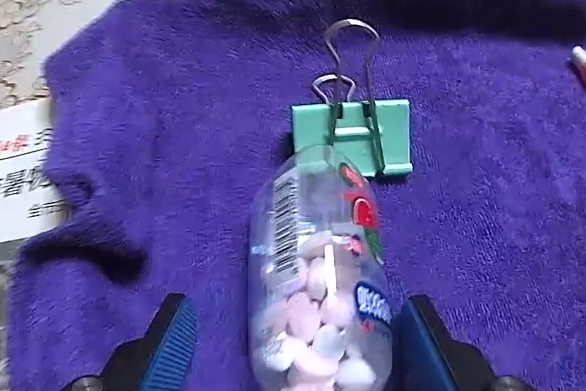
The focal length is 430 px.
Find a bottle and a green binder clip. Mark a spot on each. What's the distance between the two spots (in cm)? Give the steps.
Bottle: at (322, 353), depth ≈ 8.9 cm
Green binder clip: at (368, 132), depth ≈ 14.3 cm
Offset in the image plane ≈ 5.9 cm
Depth offset = 14.3 - 8.9 = 5.4 cm
Total distance = √(offset in the image plane² + depth offset²) = √(5.9² + 5.4²) = 8.0 cm
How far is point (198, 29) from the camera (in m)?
0.169
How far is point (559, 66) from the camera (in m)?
0.188
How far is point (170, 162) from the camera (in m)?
0.152
